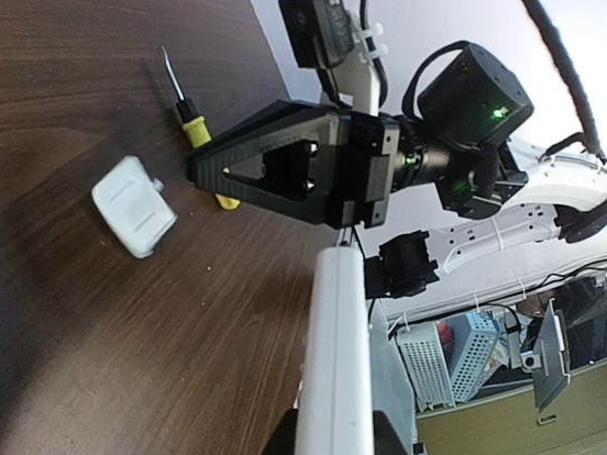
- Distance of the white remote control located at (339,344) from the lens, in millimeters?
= 88
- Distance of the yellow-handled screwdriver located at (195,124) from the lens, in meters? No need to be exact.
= 0.28
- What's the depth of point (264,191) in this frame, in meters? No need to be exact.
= 0.20
